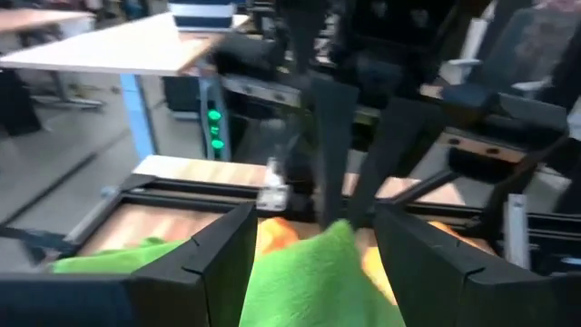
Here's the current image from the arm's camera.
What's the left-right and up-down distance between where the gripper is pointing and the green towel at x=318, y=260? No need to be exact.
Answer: Correction is 0 mm to the left and 18 mm down.
